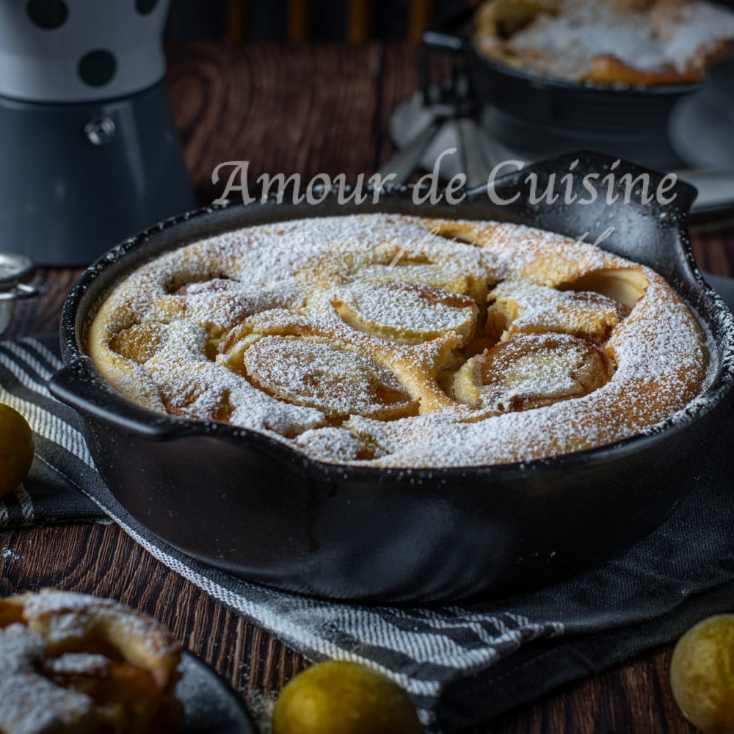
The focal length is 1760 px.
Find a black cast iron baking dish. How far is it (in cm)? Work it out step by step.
Location: (419, 505)
Opposite edges: (100, 472), (722, 412)
Span in the image = sqrt((722 - 100)**2 + (472 - 412)**2) = 625 px
Real span ~ 20.7 cm
Distance from the camera = focal length * real span / span in the image = 1760 * 20.7 / 625 = 58.3 cm
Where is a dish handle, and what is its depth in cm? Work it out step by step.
Location: (106, 401)
Opposite edges: (53, 373), (172, 437)
Span in the image = sqrt((172 - 53)**2 + (437 - 373)**2) = 135 px
Real span ~ 4.4 cm
Distance from the camera = focal length * real span / span in the image = 1760 * 4.4 / 135 = 57.4 cm
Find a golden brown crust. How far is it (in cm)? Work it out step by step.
Location: (404, 338)
Opposite edges: (91, 325), (703, 351)
Span in the image = sqrt((703 - 91)**2 + (351 - 325)**2) = 613 px
Real span ~ 23.2 cm
Distance from the camera = focal length * real span / span in the image = 1760 * 23.2 / 613 = 66.6 cm
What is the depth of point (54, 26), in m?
0.821
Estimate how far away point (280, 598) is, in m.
0.608
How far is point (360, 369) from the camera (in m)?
0.643
